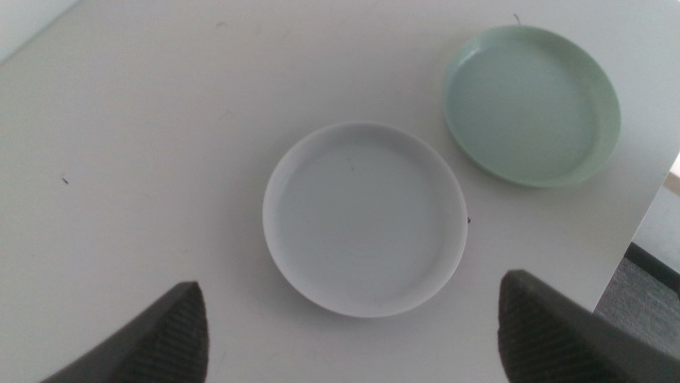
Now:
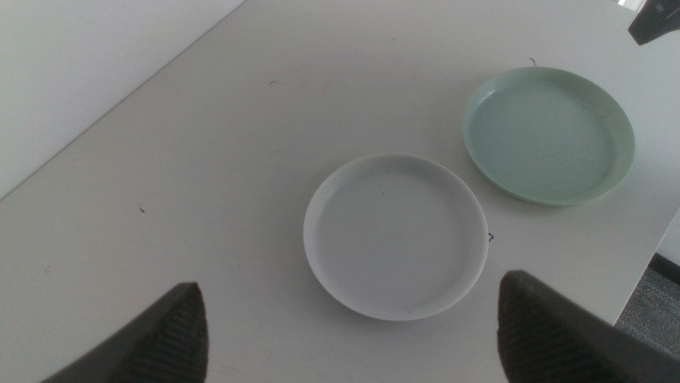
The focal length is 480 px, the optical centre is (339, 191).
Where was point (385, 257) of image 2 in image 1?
[354, 243]
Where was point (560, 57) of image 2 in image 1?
[546, 17]
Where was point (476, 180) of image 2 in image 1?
[453, 155]
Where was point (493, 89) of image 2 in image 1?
[474, 50]
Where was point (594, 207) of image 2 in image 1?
[575, 189]
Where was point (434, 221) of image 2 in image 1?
[407, 202]
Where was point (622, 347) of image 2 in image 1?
on the gripper
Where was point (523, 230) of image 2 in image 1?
[502, 213]
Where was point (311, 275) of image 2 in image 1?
[271, 262]
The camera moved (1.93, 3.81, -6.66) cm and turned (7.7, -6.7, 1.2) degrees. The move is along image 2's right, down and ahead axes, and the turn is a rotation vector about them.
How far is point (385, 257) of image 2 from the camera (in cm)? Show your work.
Match in image 1: (354, 243)
Lens distortion: small
Corrected for the turn = (354, 243) rotated by (-7.7, 6.7, -1.2) degrees = (414, 310)
Shift in y = 310 - 257 = 53 px
Pixels from centre = 310 - 191 = 119 px
Depth = (focal length · move down - pixels from centre · move ahead) / shift = (480 · 3.81 - 119 · (-6.66)) / 53 = (1828.8 - (-792.54)) / 53 = 2621.34 / 53 = 49.5 cm
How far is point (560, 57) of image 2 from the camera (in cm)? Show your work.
Match in image 1: (546, 17)
Lens distortion: small
Corrected for the turn = (546, 17) rotated by (-7.7, 6.7, -1.2) degrees = (603, 74)
Shift in x = 603 - 560 = 43 px
Pixels from centre = 603 - 339 = 264 px
Depth = (focal length · move right - pixels from centre · move ahead) / shift = (480 · 1.93 - 264 · (-6.66)) / 43 = (926.4 - (-1758.24)) / 43 = 2684.64 / 43 = 62.4 cm
